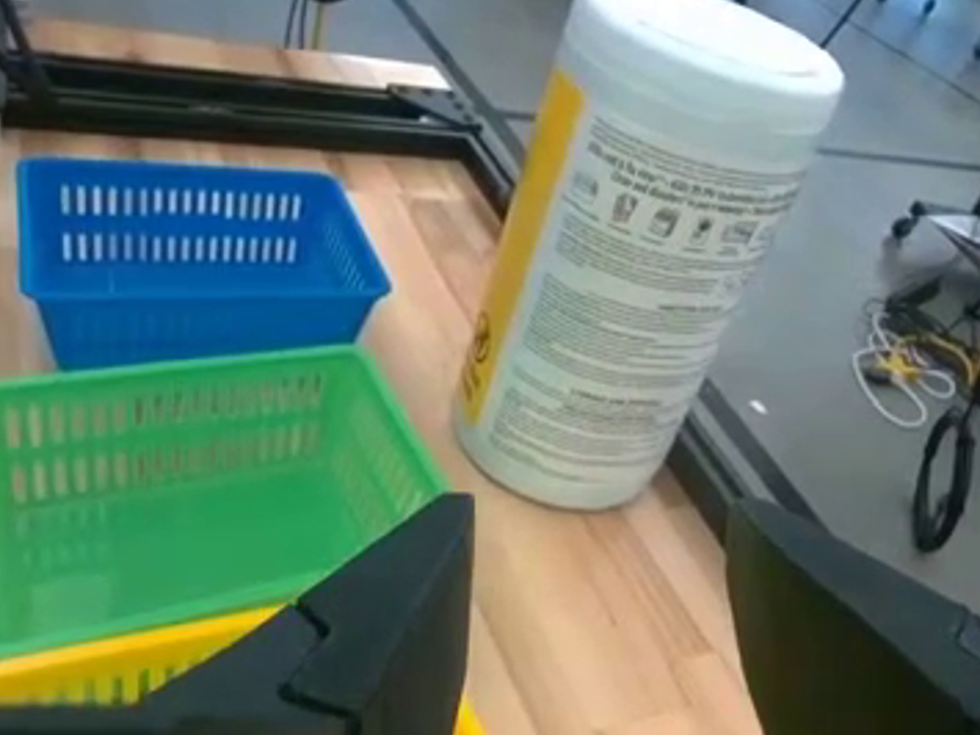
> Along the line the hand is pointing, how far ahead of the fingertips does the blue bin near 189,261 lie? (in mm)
approx. 370 millimetres
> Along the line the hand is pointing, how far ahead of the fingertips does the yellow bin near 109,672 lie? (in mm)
approx. 103 millimetres
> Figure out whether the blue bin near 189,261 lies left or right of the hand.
left
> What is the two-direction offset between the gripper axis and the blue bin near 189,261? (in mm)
195 millimetres to the left and 55 millimetres down
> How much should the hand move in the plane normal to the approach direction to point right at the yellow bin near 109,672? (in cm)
13 centimetres to the left and 11 centimetres down
